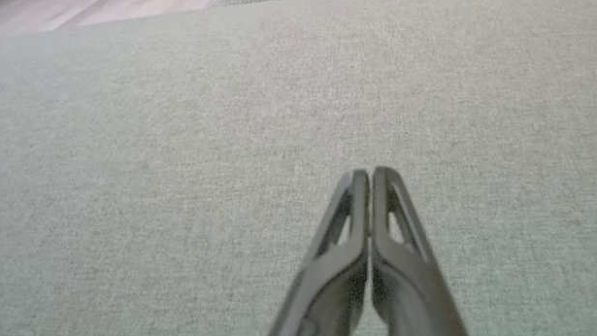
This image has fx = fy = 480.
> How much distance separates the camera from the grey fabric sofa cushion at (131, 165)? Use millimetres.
270mm.
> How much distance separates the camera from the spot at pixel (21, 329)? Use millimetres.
210mm.
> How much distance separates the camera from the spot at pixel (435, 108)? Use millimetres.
248mm.
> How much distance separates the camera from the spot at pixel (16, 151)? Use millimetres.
309mm.
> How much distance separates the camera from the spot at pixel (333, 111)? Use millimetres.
266mm.
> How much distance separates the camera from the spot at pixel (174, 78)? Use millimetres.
340mm.
